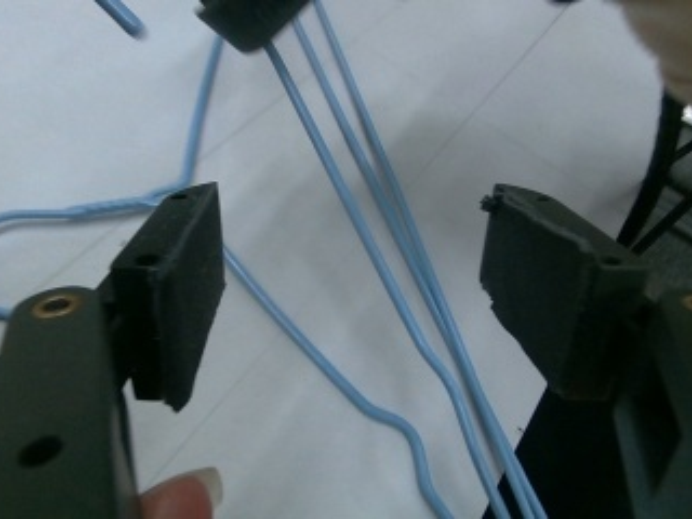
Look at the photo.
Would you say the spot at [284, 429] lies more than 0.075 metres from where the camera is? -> Yes
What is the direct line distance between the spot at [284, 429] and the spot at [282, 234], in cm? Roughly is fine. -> About 9 centimetres
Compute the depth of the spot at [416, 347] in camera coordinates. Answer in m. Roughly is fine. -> About 0.21 metres
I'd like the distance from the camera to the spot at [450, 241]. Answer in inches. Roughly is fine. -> About 10 inches
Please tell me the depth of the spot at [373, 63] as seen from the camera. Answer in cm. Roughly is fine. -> About 30 centimetres
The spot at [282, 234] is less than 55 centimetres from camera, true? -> Yes
